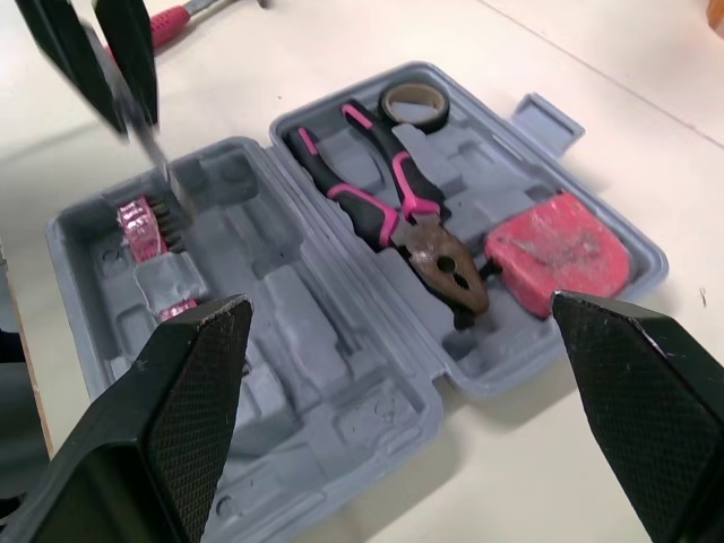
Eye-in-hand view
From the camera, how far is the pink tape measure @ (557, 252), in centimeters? 20 cm.
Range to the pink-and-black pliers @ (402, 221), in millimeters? 227 mm.
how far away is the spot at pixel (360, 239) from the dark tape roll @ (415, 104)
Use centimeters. 11 cm.
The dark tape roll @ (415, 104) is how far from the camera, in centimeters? 28 cm.
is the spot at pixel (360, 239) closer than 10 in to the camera Yes.
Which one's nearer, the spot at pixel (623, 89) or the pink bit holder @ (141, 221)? The pink bit holder @ (141, 221).
